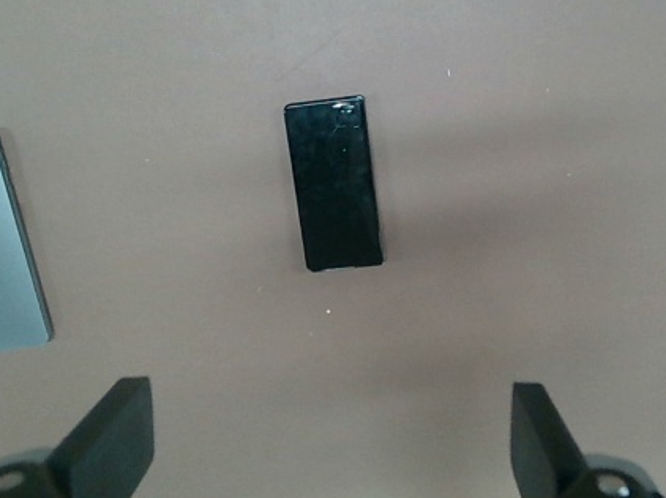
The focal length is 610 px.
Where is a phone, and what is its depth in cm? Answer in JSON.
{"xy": [327, 131], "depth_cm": 54.7}
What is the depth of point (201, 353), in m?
0.596
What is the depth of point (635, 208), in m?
0.565
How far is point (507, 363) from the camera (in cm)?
59.7
